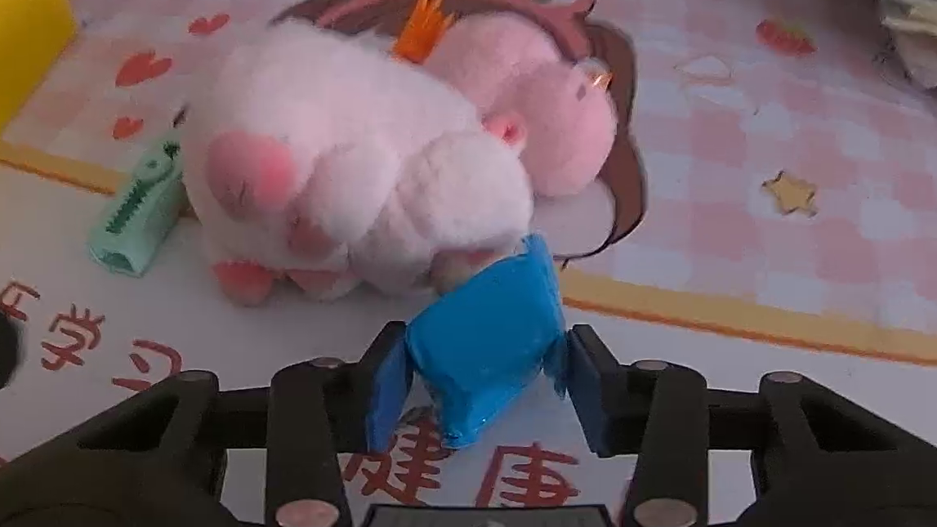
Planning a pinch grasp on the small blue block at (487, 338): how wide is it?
3.6 cm.
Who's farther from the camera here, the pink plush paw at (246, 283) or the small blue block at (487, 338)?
The pink plush paw.
